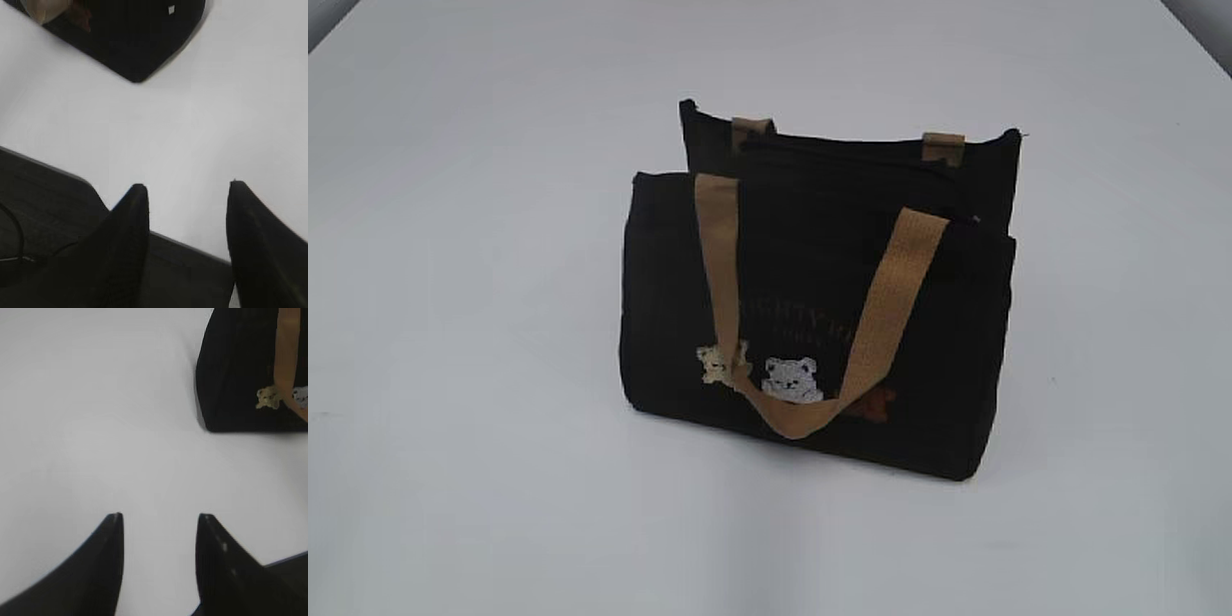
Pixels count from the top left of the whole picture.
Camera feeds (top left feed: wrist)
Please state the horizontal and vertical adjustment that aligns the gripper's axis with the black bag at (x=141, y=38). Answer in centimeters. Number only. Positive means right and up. [-5.0, 3.2]
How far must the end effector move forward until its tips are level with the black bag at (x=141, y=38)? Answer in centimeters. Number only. 27.8
